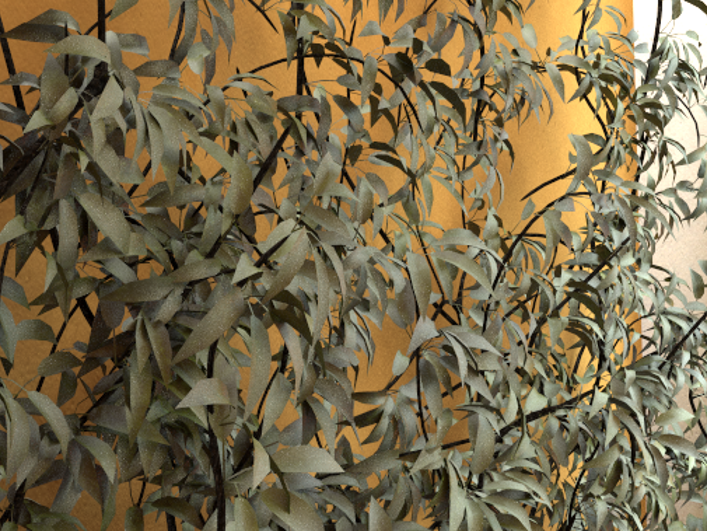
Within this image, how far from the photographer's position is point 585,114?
280cm

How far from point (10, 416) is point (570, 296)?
1.01 metres

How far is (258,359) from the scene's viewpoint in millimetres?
1020

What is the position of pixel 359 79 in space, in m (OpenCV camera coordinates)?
(0.01, -0.22, 1.47)

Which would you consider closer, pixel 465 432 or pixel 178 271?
pixel 178 271

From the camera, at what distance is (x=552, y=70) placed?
213 cm

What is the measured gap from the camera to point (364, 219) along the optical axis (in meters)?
1.47

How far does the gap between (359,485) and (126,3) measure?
27.9 inches

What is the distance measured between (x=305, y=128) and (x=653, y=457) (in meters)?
0.67

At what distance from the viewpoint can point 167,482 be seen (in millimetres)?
1303

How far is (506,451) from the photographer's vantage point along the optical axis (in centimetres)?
159

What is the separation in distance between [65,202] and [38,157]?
11 centimetres

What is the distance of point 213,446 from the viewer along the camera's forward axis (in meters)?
1.05

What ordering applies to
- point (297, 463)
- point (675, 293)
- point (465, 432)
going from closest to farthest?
point (297, 463) < point (465, 432) < point (675, 293)

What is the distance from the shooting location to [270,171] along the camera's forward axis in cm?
142

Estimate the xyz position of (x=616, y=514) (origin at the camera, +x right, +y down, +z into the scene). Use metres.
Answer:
(0.37, 0.35, 1.75)

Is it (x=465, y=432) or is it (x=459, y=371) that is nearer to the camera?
(x=459, y=371)

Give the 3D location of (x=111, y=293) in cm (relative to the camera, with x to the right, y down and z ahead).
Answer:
(-24, 3, 119)

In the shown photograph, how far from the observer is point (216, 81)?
1.80 meters

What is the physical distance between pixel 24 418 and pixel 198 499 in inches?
11.8

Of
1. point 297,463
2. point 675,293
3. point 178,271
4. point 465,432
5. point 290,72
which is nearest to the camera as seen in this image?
point 297,463

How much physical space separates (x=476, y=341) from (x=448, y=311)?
2.87 ft

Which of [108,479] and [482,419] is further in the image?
[482,419]
